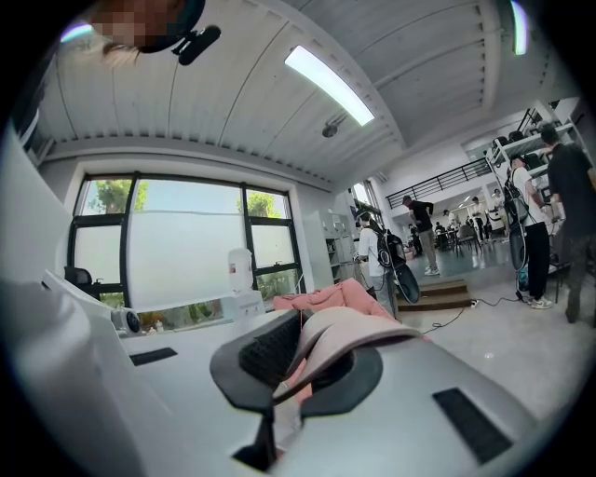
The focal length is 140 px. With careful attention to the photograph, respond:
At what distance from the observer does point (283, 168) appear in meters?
2.51

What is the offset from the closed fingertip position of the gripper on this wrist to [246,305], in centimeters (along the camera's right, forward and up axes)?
(-59.1, 126.5, -63.4)

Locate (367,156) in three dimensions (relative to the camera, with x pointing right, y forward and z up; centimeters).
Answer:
(136.6, 255.8, 178.3)

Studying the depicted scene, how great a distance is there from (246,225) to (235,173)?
0.88 m

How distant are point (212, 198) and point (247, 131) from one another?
115.0cm

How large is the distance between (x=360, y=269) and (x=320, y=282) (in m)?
0.91

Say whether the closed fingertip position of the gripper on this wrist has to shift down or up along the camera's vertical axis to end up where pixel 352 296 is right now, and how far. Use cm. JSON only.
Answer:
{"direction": "down", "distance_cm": 35.0}

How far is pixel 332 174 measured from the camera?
10.253ft

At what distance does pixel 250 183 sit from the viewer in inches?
95.57

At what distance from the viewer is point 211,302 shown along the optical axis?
5.595 feet

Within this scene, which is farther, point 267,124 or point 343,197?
point 343,197

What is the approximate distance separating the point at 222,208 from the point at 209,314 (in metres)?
1.62

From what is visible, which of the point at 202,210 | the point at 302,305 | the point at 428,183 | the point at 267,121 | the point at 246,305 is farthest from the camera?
the point at 428,183

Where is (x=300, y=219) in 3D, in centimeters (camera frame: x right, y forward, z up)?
(-3.9, 265.5, 40.4)

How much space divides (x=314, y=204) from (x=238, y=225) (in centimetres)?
161.6

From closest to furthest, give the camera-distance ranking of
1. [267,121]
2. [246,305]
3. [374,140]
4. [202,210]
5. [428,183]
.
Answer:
[246,305]
[267,121]
[202,210]
[374,140]
[428,183]

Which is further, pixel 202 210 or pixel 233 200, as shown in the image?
pixel 233 200

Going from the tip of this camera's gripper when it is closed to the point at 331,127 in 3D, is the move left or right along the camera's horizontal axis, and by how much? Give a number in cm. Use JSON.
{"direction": "right", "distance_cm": 35.1}

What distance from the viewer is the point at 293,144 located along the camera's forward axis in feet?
6.78

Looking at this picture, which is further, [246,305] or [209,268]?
[209,268]

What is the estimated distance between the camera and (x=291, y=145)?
208.2cm

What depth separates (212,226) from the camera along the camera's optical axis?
1.93 meters

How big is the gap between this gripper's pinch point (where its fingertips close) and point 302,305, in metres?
0.89

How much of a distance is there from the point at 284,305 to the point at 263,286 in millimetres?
1447

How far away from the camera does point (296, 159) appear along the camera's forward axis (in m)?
2.44

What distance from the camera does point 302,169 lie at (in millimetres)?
2748

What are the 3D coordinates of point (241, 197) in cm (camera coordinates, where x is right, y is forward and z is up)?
(-104.5, 226.4, 73.6)
